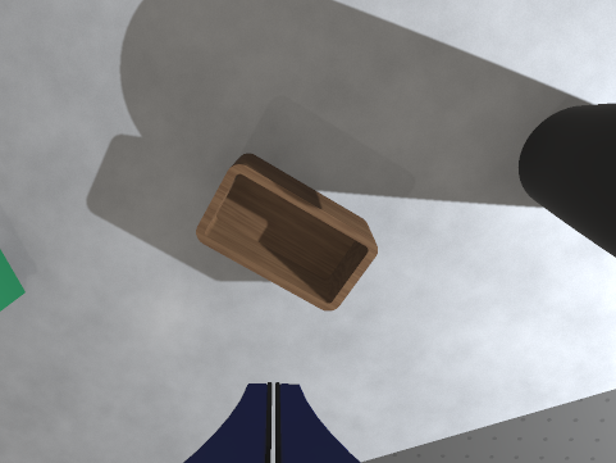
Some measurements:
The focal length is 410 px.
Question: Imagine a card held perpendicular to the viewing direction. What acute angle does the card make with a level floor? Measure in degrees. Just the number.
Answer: 20

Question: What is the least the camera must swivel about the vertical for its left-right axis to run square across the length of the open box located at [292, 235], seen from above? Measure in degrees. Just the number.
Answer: 57

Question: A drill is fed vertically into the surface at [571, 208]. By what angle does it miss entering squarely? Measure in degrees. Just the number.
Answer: 86

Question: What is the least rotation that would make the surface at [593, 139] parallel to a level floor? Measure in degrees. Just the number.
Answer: 86

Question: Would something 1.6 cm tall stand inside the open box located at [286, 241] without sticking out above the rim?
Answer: Yes

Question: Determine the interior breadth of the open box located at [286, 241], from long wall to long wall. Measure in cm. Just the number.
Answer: 4.5

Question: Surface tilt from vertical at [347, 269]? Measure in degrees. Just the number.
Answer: 1

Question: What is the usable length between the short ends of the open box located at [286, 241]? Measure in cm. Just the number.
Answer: 9.1

